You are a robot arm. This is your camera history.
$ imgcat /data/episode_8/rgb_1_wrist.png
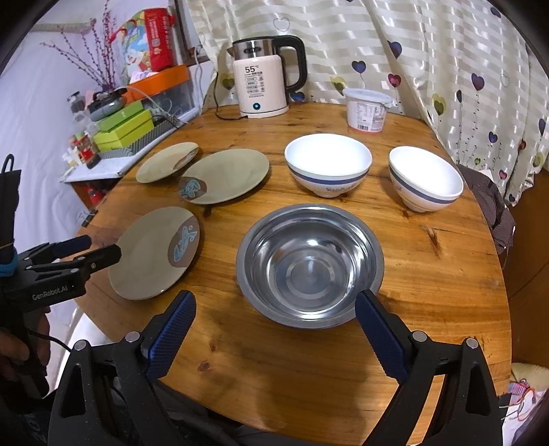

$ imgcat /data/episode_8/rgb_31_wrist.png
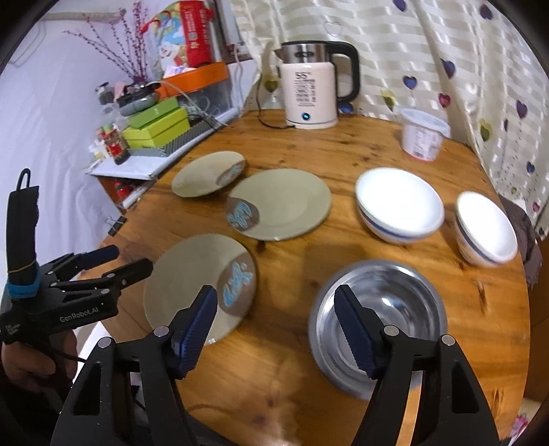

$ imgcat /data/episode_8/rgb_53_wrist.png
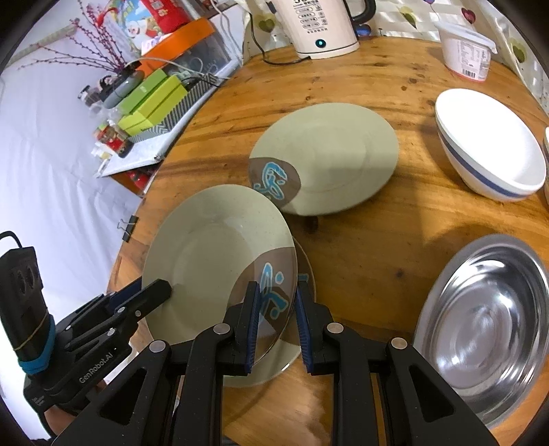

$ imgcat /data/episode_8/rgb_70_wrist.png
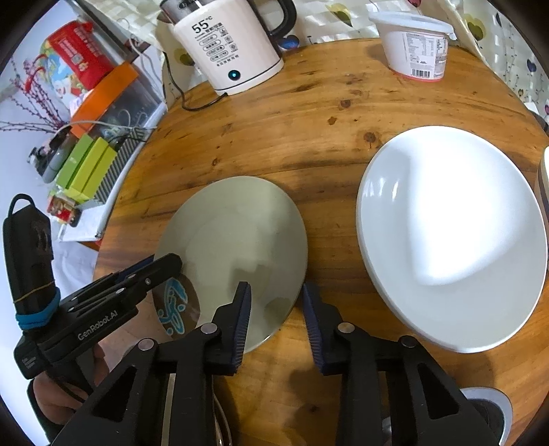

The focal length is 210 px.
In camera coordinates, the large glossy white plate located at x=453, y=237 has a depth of 0.084 m.
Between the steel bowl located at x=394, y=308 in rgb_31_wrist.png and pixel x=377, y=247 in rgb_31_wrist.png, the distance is 0.086 m.
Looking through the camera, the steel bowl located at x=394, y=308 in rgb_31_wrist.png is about 0.181 m away.
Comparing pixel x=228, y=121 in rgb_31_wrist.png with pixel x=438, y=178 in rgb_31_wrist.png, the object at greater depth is pixel x=228, y=121 in rgb_31_wrist.png.
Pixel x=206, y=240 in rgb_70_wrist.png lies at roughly 0.176 m from the camera.
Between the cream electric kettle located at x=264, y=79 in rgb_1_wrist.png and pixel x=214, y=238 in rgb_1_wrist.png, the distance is 0.445 m.
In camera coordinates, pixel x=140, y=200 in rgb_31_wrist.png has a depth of 0.401 m.
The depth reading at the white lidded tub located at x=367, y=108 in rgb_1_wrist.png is 0.361 m.
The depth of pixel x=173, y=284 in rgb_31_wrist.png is 0.243 m.
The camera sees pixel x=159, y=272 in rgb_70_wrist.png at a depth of 0.152 m.
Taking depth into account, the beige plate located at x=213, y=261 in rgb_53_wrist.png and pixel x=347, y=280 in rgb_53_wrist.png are 0.106 m apart.
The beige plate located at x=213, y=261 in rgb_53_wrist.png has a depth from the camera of 0.164 m.
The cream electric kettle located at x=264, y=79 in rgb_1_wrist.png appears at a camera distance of 0.439 m.
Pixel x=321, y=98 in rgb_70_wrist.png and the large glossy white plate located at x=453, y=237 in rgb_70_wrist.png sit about 0.217 m from each other.
